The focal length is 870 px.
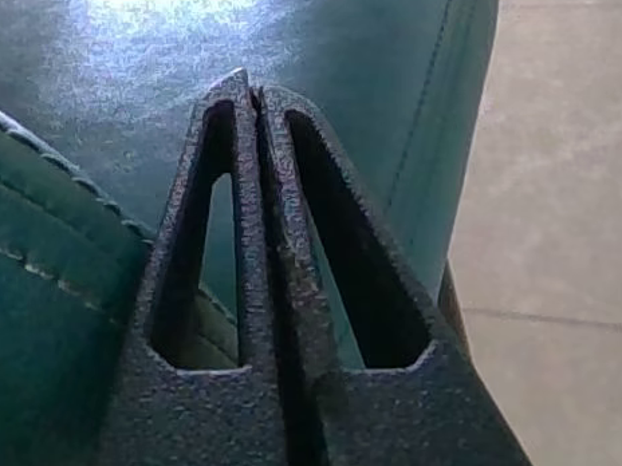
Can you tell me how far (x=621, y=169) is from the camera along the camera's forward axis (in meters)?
1.080

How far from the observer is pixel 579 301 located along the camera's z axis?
0.952m

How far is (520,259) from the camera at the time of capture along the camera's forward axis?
100.3 centimetres

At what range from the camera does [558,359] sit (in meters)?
0.908

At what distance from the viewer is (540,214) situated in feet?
3.425

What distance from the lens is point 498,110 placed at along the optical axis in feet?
3.891
